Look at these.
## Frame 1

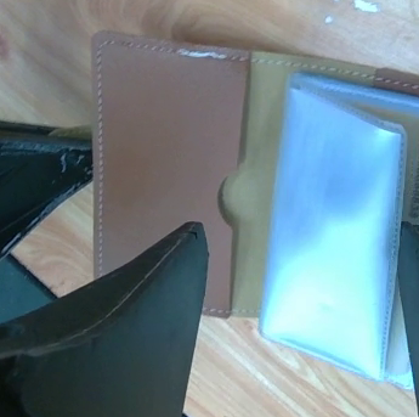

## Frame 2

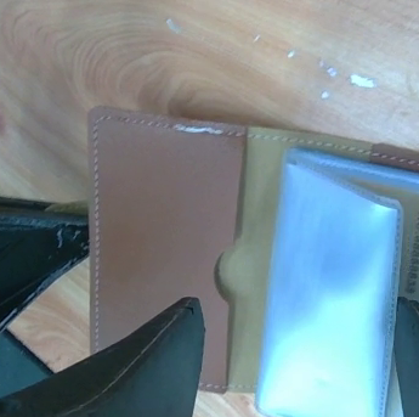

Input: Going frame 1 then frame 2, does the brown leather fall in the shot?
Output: yes
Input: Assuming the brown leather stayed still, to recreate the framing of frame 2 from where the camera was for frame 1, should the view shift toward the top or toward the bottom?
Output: toward the top
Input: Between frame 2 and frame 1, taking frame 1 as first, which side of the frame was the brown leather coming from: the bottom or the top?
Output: the top
